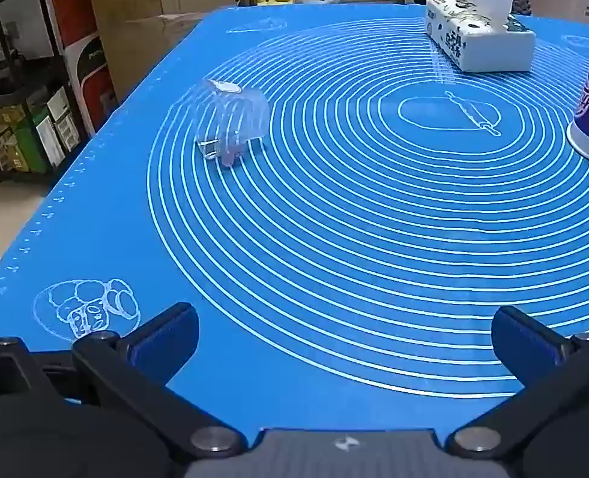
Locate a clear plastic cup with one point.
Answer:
[233, 123]

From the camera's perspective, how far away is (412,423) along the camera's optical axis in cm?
19.5

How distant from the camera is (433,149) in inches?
13.54

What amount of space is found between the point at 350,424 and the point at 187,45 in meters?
0.528

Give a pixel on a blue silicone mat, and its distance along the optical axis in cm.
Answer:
(347, 229), 29.0 cm

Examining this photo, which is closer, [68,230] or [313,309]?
[313,309]

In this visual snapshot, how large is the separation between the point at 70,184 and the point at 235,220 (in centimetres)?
16.8

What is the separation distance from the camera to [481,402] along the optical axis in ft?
0.645

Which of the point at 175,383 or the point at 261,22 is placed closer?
the point at 175,383

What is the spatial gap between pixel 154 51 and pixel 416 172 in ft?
3.132

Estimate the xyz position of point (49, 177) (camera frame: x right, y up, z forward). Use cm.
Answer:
(-68.5, 15.3, 110.4)

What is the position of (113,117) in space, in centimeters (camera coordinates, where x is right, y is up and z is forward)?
(-19.3, 12.3, 43.3)

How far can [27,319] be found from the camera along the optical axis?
258mm

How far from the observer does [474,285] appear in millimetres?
247

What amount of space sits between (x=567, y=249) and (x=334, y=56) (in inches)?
13.69

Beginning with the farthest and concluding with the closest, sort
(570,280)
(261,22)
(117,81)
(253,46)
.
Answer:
(117,81)
(261,22)
(253,46)
(570,280)

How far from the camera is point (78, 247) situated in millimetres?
302

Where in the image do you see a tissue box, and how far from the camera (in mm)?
(478, 34), 401 mm

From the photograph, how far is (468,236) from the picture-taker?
0.274m

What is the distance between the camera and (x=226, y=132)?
0.342 meters
